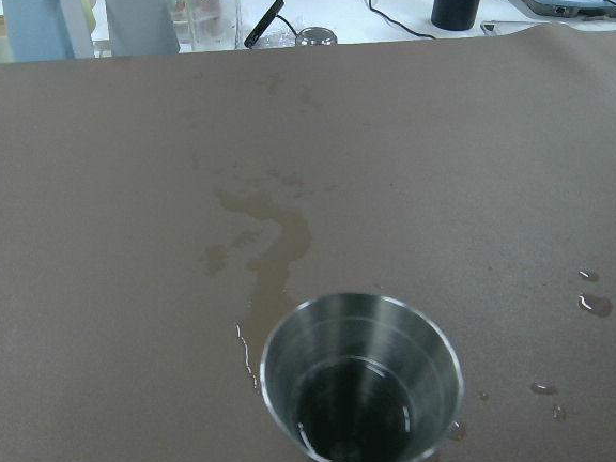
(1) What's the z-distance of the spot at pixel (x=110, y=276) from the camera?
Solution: 0.285 m.
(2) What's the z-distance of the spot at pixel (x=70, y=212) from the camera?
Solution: 0.323 m.
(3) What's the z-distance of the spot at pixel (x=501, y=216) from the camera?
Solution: 0.332 m.
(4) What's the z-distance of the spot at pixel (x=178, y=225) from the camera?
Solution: 0.317 m.
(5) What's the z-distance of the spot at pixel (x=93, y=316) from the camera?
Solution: 0.265 m.
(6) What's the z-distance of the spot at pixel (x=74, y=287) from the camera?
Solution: 0.279 m.
